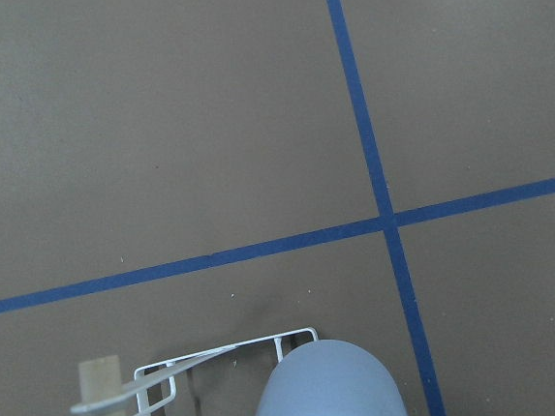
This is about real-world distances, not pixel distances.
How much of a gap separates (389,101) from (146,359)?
0.263m

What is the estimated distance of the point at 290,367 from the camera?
18.6 centimetres

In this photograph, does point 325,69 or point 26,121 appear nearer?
point 325,69

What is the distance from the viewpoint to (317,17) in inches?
14.13

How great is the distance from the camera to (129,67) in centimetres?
38.0

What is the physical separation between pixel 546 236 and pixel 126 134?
12.63 inches

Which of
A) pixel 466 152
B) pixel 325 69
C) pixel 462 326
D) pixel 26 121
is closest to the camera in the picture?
pixel 462 326

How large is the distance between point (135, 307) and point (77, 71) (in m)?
0.210

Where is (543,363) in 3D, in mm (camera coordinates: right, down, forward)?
(170, 99, 286)

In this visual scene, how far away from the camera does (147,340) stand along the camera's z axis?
13.12 inches

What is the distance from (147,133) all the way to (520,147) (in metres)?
0.280

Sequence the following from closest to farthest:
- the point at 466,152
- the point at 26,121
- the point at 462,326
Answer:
the point at 462,326 < the point at 466,152 < the point at 26,121

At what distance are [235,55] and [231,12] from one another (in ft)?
0.132

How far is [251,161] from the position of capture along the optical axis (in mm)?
346

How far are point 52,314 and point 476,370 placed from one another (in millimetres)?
311

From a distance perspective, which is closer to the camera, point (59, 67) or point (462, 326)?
point (462, 326)

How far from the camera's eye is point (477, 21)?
0.336 meters

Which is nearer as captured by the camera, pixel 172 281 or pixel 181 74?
pixel 172 281

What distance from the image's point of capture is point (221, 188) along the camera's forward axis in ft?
1.134

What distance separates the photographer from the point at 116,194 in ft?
1.180

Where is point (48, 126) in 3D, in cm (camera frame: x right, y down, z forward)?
(-19.5, -7.0, 38.3)

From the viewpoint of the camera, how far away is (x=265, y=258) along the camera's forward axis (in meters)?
0.330

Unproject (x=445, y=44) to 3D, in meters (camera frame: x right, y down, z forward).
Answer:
(0.125, -0.122, 0.337)
